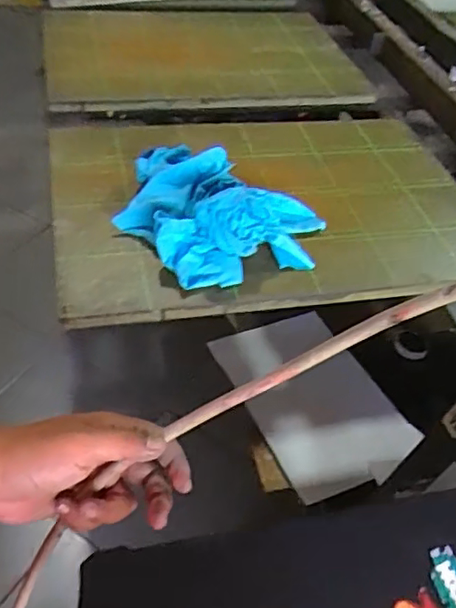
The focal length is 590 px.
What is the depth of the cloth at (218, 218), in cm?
72.7
